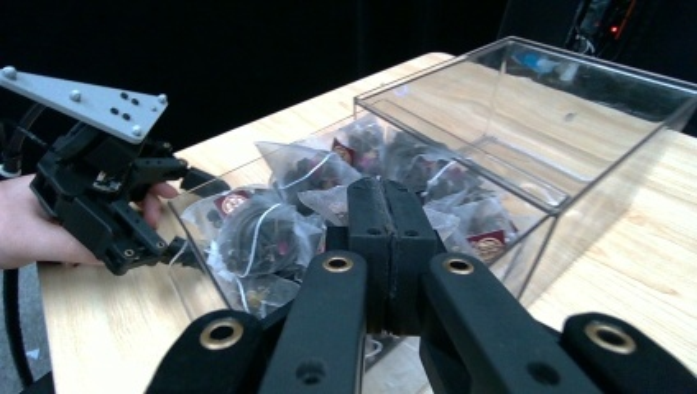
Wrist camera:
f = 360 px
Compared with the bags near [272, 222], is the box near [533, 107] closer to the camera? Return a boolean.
False
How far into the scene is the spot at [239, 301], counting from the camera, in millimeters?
178
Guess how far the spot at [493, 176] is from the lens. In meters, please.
0.189
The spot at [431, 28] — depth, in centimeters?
146.7
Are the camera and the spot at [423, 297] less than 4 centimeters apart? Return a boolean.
False
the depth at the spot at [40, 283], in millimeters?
284
